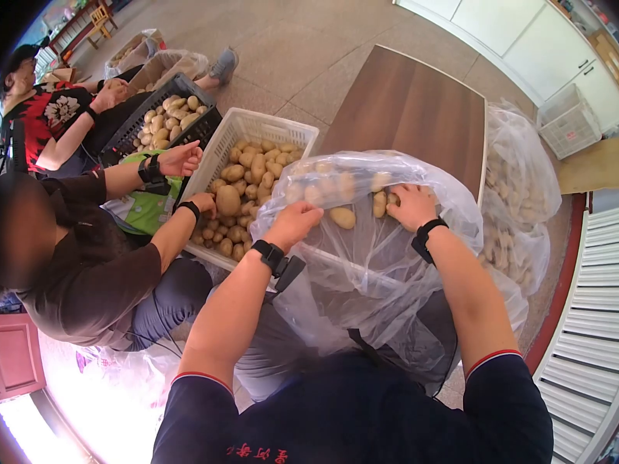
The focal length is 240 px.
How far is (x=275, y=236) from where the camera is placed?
0.40 metres

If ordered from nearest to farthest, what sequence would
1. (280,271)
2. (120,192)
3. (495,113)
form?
(280,271)
(120,192)
(495,113)

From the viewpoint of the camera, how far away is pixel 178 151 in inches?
19.21

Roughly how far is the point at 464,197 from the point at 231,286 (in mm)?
486

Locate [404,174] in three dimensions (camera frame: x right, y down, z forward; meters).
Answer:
(0.215, -0.133, 0.504)

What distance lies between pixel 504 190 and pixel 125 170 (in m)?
1.35

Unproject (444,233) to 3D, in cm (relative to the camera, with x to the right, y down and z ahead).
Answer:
(26.3, 0.1, 41.4)

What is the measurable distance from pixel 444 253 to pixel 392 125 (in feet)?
1.52

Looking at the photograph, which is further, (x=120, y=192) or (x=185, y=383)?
(x=120, y=192)

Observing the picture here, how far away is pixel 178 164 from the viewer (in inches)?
20.30

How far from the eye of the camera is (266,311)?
45.5 cm

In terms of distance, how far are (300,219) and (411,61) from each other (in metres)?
0.84

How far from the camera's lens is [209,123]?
0.73 metres

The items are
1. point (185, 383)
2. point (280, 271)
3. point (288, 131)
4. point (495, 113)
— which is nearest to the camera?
point (185, 383)

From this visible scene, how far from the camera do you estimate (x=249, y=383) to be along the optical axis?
1.360 ft

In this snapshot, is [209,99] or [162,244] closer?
[162,244]

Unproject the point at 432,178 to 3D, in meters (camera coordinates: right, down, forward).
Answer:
(0.253, -0.113, 0.439)

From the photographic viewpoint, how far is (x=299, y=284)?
0.56 m

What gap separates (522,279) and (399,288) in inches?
32.81

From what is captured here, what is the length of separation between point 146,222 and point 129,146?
1.682 ft

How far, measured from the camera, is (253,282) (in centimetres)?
35.9

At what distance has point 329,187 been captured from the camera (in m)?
0.59

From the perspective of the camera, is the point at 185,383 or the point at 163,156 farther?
the point at 163,156
